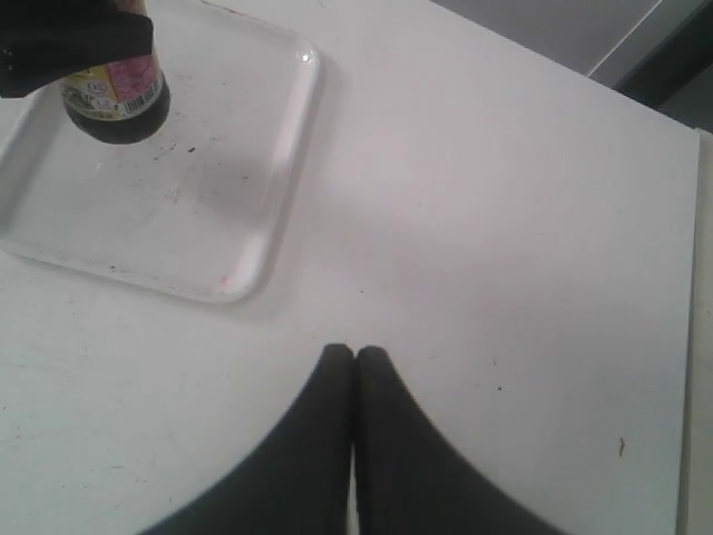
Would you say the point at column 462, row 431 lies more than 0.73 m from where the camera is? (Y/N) N
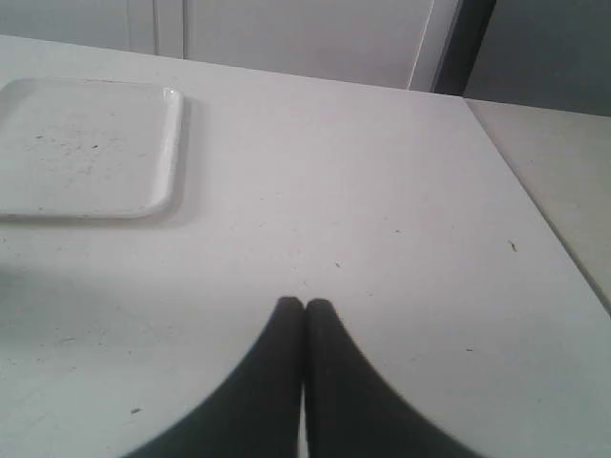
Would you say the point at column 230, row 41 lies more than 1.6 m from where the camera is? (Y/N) N
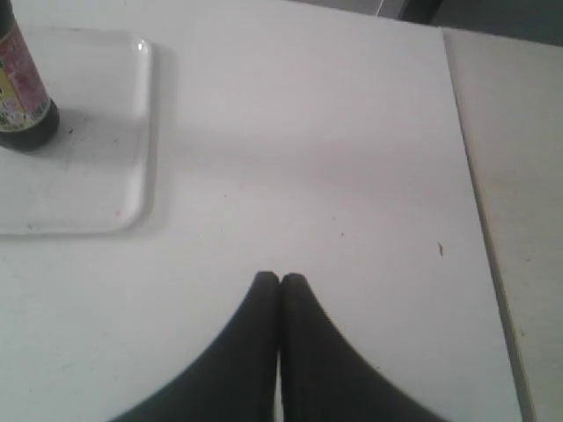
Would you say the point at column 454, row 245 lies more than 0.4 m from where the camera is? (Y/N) Y
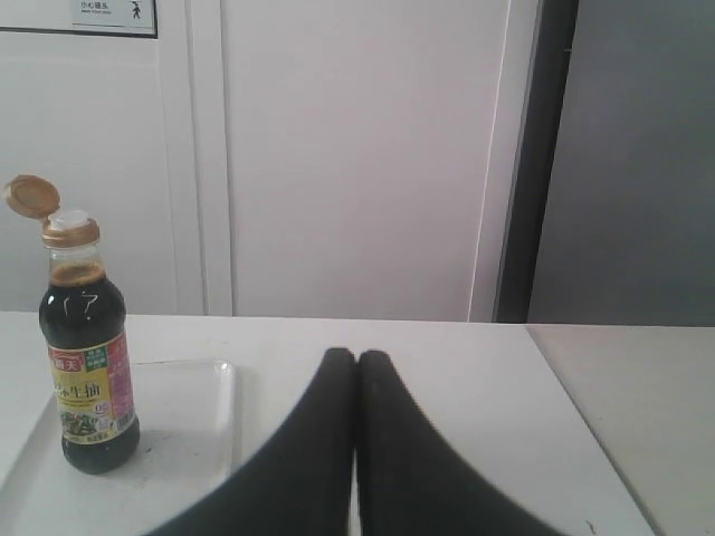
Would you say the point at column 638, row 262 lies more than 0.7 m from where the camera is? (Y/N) Y
